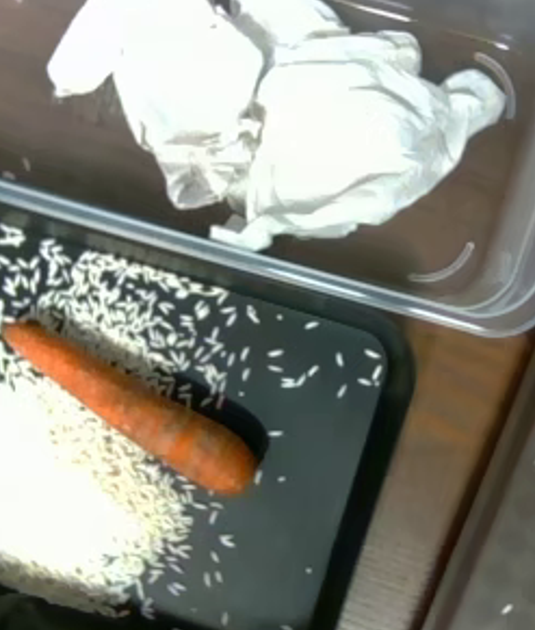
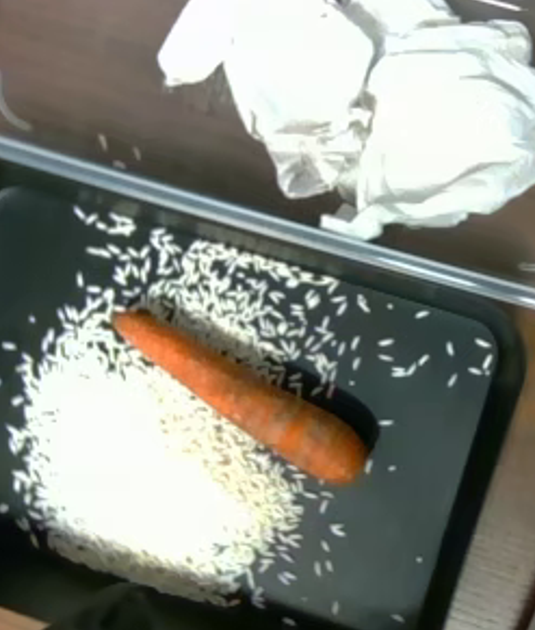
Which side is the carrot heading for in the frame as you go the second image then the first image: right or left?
Left.

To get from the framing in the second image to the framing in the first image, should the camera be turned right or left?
Right.

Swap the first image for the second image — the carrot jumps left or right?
Right.

